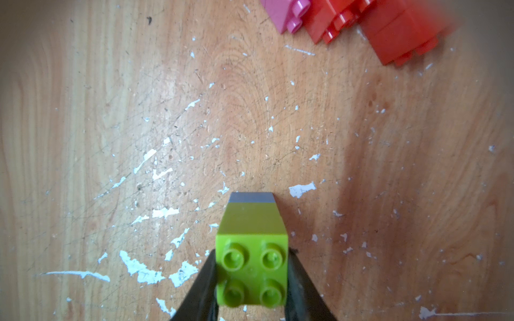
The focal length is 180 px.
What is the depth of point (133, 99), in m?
0.130
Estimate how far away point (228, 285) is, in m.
0.077
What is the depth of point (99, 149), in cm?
13.4
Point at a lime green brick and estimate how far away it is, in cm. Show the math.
Location: (252, 234)
Opposite edges: (215, 251), (287, 251)
Apparent size = 287 − 215 = 72 px
Physical size ≈ 3.1 cm
Distance from the camera = focal length × physical size / apparent size = 180 × 3.1 / 72 = 7.8 cm
